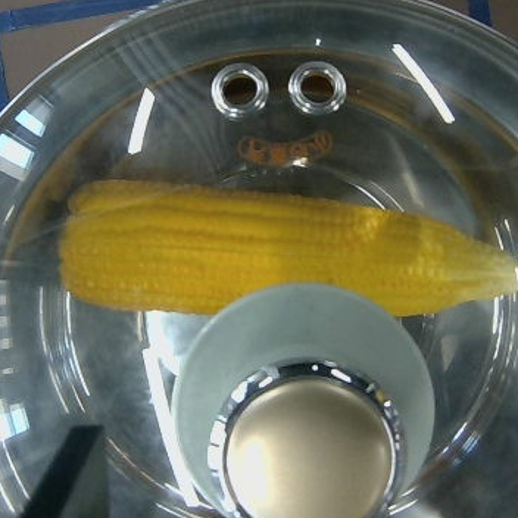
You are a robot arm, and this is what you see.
[request] Please say distance from gripper finger tip until the lid at pixel <321, 91>. No need to be exact. Reply in plain English.
[reply] The straight-line distance between the gripper tips and the lid at pixel <321, 91> is 111 mm.
[request] Tell me the gap between the fingertips and the corn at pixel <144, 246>. No need to be exact. Reply in plain English.
[reply] The gap from the gripper tips to the corn is around 111 mm.
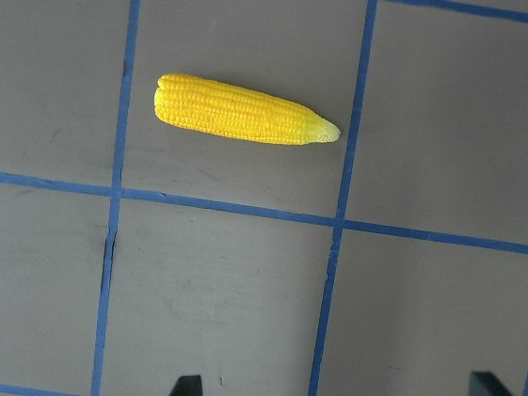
[request] Please say distance from gripper finger tip until the corn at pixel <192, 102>. No need to be exact. Reply in plain English.
[reply] The straight-line distance between the gripper tips and the corn is 329 mm.
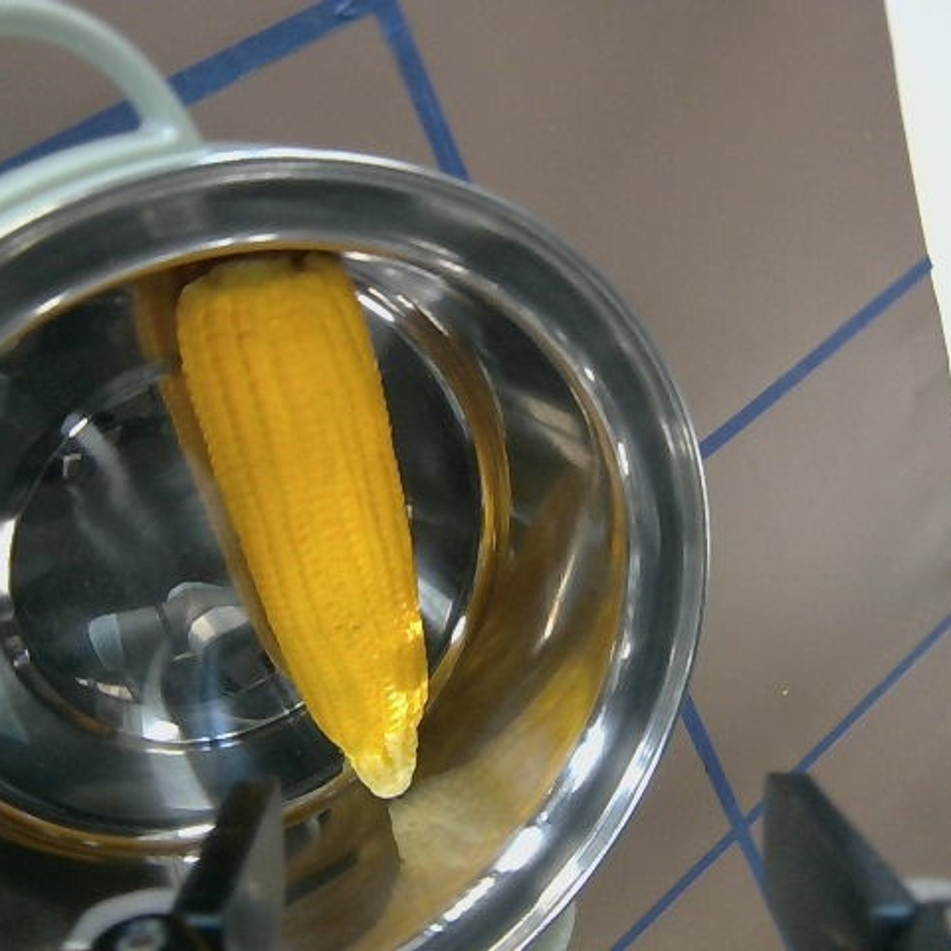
[request] Please say distance from gripper finger tip until the corn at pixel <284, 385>. No need to be exact. Reply in plain English.
[reply] The straight-line distance between the gripper tips and the corn is 119 mm.
